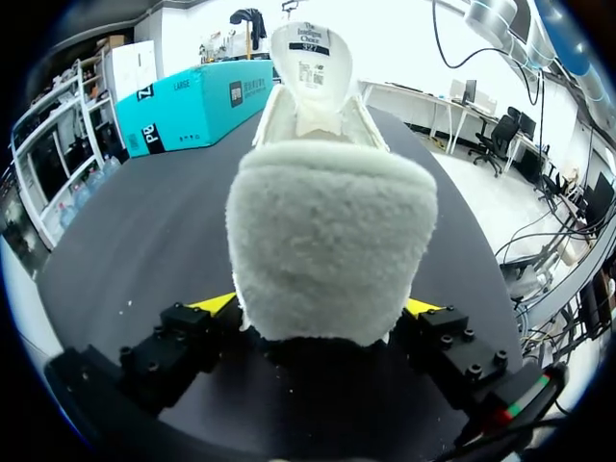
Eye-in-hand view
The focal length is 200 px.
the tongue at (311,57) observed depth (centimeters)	10
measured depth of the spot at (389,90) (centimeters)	241
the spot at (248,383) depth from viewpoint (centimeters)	9
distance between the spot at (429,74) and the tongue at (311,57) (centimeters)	334
